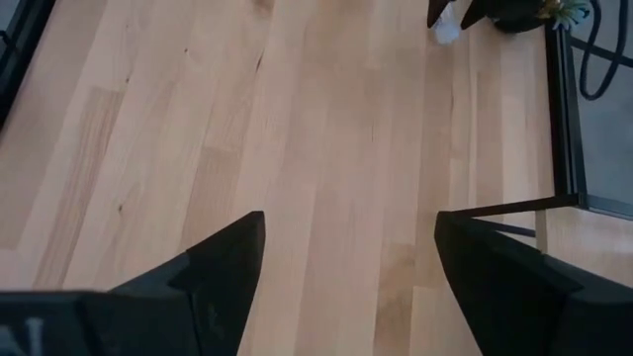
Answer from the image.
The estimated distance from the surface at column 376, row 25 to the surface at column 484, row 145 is 24.3 cm.
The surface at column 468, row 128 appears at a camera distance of 48.1 cm.
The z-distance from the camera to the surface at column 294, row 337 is 35.1 cm.
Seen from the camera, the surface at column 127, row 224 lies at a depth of 33.1 cm.
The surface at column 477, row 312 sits 8.4 cm from the camera.
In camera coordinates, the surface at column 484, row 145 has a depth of 48.2 cm.
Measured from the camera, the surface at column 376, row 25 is 47.7 cm away.
